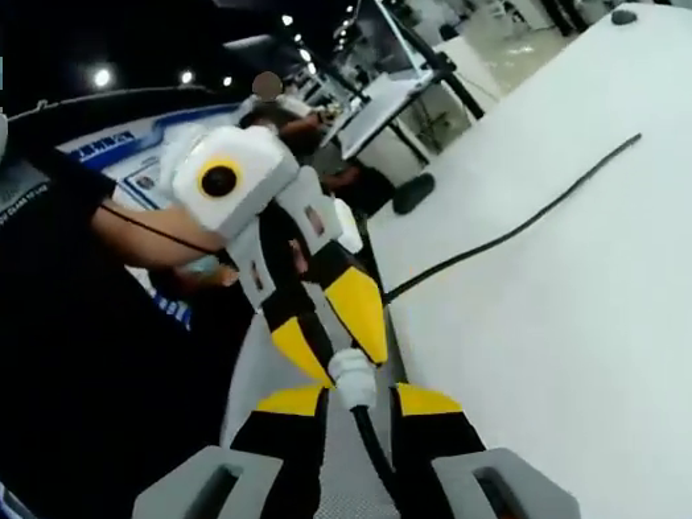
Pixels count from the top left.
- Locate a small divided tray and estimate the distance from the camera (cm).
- I don't see the small divided tray anywhere in the frame.
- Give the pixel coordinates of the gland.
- (x=349, y=373)
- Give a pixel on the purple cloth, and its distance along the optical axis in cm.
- This image doesn't seem to have a purple cloth in it.
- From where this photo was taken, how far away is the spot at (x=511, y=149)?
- 37.1 centimetres
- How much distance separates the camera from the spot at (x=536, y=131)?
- 34.2 centimetres
